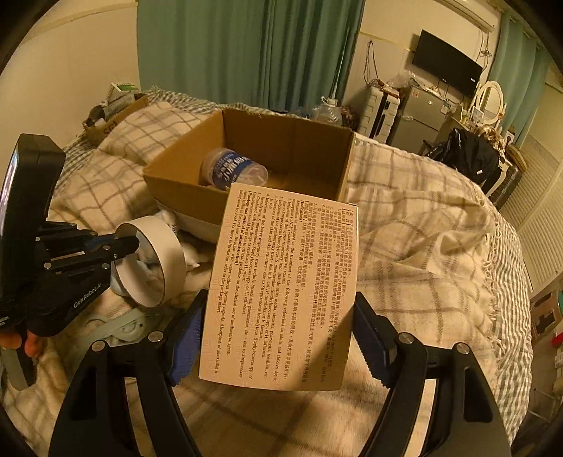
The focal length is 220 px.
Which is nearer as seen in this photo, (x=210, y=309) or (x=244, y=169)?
(x=210, y=309)

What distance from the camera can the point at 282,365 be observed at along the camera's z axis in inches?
3.39

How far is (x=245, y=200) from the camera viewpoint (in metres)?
0.107

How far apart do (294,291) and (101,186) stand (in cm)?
32.9

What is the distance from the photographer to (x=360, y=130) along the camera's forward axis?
1688mm

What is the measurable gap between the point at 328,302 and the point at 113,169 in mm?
398

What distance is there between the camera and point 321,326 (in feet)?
0.307

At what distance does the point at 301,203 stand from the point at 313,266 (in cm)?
3.3

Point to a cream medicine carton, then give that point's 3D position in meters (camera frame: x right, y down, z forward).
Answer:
(285, 288), at (0.002, 0.024, 0.096)

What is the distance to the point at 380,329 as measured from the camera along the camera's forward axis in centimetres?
7.5

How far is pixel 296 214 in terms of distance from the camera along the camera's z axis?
0.352ft

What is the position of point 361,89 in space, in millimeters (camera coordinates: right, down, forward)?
(802, -1473, 1717)

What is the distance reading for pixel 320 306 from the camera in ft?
0.315

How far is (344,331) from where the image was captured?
9.4 centimetres

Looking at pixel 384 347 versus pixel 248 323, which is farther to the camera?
pixel 248 323

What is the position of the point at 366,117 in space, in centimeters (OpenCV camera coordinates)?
(72.9, -102.1, 157.2)

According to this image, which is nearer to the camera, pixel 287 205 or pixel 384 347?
pixel 384 347

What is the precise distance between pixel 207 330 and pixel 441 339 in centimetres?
18.1

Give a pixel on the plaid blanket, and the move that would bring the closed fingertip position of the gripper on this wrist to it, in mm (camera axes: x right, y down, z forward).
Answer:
(422, 225), offset (186, -51, 115)
